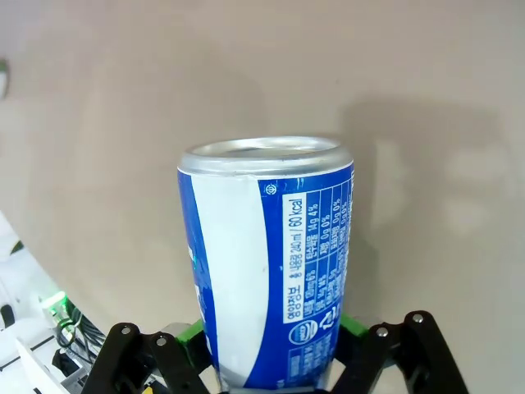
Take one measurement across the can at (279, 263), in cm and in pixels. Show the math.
Physical size ≈ 4.7 cm
Edge pixels: (192, 263), (346, 263)
Apparent size = 346 - 192 = 154 px
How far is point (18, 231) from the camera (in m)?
0.30
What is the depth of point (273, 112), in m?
0.15
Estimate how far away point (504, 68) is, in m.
0.10
